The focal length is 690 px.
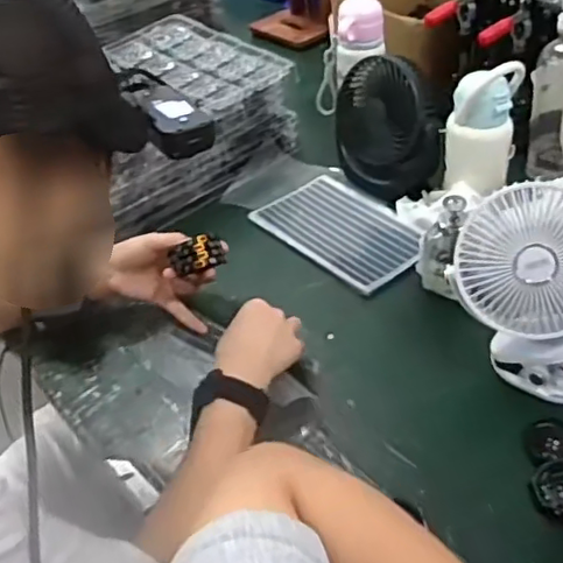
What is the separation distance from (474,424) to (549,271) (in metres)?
0.171

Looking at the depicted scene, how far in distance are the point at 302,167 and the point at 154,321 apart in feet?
1.175

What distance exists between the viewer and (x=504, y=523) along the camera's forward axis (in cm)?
59.0

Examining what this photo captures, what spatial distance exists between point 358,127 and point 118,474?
546 mm

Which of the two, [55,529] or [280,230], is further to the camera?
[280,230]

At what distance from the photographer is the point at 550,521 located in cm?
58.2

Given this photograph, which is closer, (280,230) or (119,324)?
(119,324)

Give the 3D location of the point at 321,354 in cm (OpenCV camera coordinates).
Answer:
(4.4, 7.8, 75.2)

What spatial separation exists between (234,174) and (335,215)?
18.1 centimetres

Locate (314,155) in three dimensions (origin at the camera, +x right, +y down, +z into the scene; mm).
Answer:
(63, -238, 1281)

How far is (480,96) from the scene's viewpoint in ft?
2.608

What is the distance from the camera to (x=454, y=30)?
1014mm

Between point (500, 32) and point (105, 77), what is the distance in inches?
22.83

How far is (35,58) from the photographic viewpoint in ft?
1.517

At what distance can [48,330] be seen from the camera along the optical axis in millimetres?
792

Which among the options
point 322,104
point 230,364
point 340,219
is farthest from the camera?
point 322,104

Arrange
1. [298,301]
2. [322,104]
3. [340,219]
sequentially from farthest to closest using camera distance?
[322,104] > [340,219] > [298,301]

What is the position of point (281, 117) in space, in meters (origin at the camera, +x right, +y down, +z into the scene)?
(0.001, -0.250, 1.035)

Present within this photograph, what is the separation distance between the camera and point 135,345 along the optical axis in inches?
31.25

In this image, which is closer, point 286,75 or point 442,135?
point 442,135

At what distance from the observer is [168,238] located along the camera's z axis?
792 mm

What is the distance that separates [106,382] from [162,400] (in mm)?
69

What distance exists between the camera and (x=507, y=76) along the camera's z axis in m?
0.818
